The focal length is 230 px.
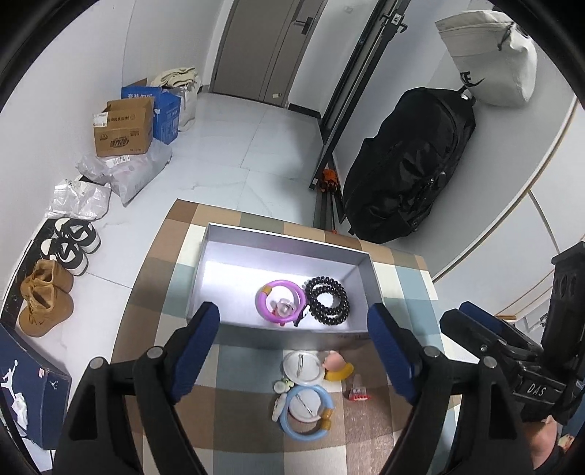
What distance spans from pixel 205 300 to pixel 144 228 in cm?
68.8

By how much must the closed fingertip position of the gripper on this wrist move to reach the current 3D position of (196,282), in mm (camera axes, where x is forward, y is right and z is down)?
(49, -81, -6)

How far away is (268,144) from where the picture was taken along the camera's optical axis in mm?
1375

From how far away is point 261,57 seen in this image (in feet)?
5.26

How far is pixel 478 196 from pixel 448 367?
48.4cm

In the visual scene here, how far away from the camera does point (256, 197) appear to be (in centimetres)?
100.6

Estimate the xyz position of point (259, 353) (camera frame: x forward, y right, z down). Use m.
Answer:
(0.203, -0.032, 0.102)

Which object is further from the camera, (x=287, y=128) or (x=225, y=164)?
(x=287, y=128)

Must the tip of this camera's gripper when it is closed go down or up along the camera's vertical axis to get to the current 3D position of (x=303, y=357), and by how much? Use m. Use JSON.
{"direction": "down", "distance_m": 0.075}

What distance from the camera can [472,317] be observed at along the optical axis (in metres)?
0.17

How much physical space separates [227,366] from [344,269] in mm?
175

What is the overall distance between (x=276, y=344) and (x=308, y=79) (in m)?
2.41

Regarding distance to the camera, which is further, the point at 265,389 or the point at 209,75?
the point at 209,75

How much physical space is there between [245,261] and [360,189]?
0.43 meters

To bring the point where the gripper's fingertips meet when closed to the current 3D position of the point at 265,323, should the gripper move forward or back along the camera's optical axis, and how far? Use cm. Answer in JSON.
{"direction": "forward", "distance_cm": 9.3}

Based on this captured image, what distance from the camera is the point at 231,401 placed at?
0.16 metres

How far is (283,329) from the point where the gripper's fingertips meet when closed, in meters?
0.04

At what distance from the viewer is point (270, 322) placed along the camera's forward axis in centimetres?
22.6

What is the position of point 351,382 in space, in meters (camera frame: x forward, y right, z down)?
(0.209, 0.065, 0.145)

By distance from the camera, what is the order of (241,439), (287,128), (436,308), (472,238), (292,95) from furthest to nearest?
1. (292,95)
2. (287,128)
3. (472,238)
4. (436,308)
5. (241,439)

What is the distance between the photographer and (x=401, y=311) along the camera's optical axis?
0.29m

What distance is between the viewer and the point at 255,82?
1.83 metres

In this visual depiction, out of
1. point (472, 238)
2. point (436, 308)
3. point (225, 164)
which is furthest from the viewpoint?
point (225, 164)

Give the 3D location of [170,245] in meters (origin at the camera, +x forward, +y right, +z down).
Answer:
(0.242, -0.144, -0.005)

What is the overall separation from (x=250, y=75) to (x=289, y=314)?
2.43m

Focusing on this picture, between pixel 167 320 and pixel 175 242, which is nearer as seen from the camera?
pixel 167 320

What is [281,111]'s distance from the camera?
1936mm
